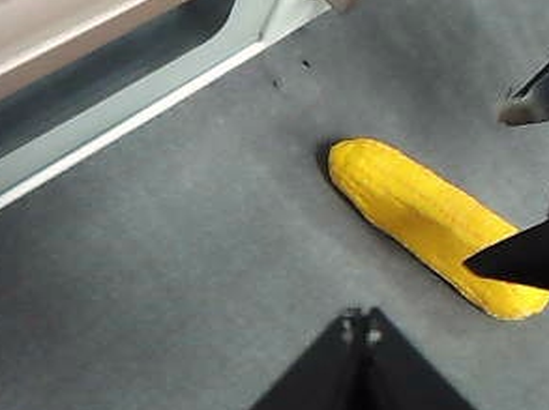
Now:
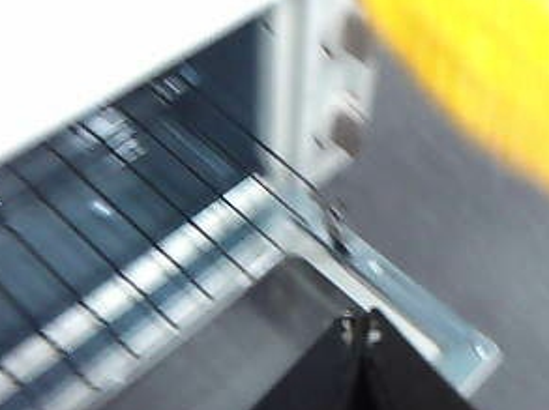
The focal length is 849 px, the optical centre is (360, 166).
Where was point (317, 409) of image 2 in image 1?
on the gripper
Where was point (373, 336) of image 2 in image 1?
on the gripper
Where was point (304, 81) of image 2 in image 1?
out of view
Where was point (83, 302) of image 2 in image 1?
out of view
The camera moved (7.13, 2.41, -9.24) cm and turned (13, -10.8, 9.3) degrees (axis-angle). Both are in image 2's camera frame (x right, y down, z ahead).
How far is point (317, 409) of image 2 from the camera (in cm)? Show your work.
Same point in image 1: it moves with the camera, so can't triangulate
Depth by eye ≈ 9.6 cm
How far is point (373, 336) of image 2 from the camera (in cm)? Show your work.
Same point in image 1: it moves with the camera, so can't triangulate
Depth by eye ≈ 11.8 cm
